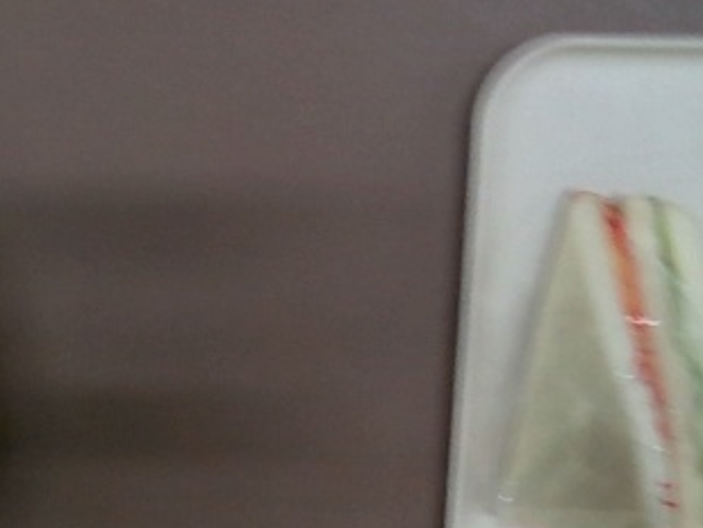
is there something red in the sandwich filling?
yes, there's a red strip of filling between the bread slices.
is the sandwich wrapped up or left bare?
it looks wrapped in clear plastic.
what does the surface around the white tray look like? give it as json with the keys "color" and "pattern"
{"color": "brownish grey", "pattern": "plain"}
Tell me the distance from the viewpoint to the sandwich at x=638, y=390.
38 cm
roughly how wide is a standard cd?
about 12 cm
